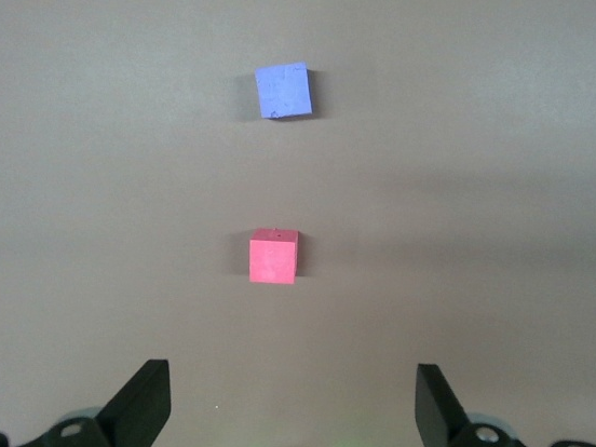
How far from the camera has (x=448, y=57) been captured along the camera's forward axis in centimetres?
54.1

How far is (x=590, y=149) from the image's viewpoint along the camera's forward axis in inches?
21.92

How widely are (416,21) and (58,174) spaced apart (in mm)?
532

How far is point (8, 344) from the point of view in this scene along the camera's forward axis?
2.211ft

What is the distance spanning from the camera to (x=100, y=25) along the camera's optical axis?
0.558 meters

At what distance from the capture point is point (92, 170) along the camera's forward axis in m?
0.603

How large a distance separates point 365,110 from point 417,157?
9.6 cm

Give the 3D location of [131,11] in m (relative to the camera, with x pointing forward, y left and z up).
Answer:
(0.552, 0.215, 0.274)

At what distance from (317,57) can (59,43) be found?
340mm

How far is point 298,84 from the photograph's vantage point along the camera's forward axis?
50.5 centimetres

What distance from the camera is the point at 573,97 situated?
543mm

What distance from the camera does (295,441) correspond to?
0.688 m

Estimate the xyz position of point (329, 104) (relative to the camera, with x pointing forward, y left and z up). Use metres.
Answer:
(0.564, -0.043, 0.161)

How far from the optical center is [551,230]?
58.5 centimetres

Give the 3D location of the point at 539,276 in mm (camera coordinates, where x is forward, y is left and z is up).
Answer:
(602, -360, -80)

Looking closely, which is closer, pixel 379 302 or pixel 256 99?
pixel 256 99

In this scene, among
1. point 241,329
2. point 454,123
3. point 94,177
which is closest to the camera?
point 454,123

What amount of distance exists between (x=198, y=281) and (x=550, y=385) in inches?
22.79

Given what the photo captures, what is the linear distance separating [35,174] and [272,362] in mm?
442

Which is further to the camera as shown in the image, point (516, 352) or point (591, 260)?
point (516, 352)

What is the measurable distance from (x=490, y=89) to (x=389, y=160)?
163 mm

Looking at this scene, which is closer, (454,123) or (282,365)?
(454,123)

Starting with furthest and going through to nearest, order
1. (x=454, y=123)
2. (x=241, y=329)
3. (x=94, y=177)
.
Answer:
(x=241, y=329) → (x=94, y=177) → (x=454, y=123)
